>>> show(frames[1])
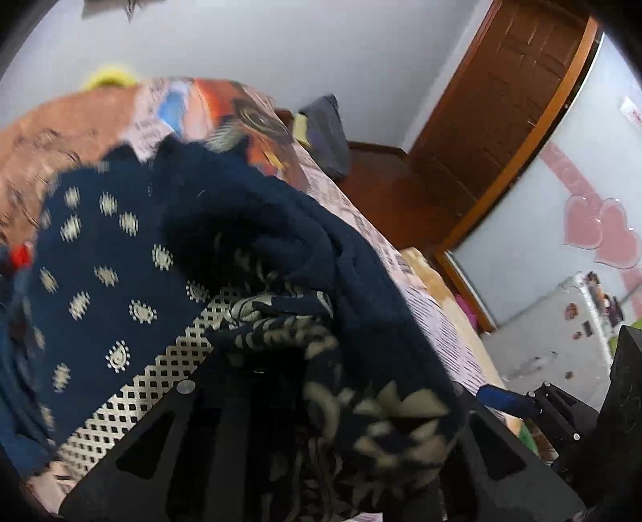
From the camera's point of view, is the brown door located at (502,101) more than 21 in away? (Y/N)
Y
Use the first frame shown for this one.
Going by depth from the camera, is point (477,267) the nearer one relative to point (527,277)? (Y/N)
N
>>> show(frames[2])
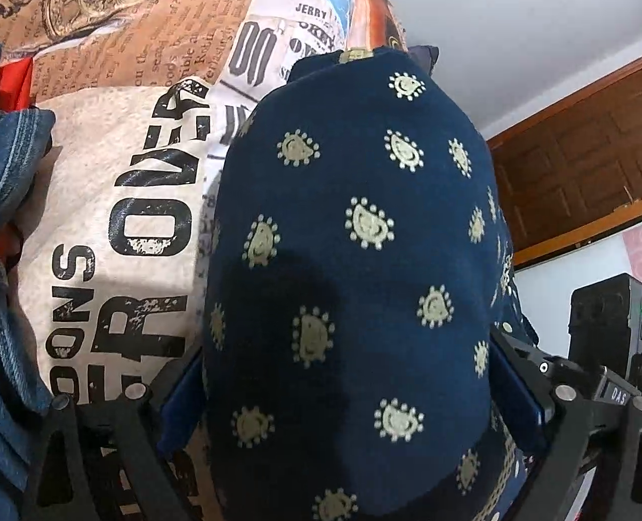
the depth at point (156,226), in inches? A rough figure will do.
5
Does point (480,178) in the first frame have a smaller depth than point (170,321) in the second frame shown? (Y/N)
N
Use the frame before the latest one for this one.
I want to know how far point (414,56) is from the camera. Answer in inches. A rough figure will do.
45
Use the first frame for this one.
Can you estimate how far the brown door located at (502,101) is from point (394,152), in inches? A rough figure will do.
41
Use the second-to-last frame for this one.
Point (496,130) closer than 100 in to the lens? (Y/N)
Y
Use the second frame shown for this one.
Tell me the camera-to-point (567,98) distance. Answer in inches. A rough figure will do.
49
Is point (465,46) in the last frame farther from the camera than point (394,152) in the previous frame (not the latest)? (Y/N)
N
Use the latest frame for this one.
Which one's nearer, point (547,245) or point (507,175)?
point (547,245)
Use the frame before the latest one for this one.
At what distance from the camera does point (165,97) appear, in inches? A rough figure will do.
12
